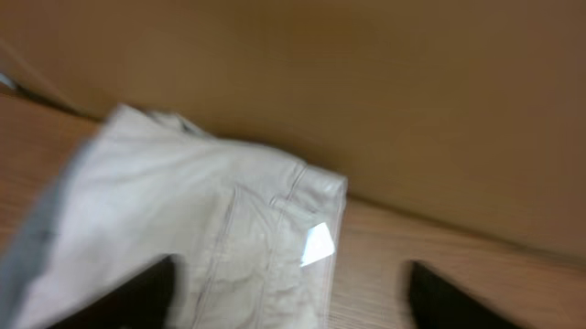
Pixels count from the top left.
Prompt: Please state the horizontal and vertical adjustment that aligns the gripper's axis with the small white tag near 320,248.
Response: 30 mm to the right / 154 mm down

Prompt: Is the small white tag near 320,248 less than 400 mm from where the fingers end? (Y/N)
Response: Y

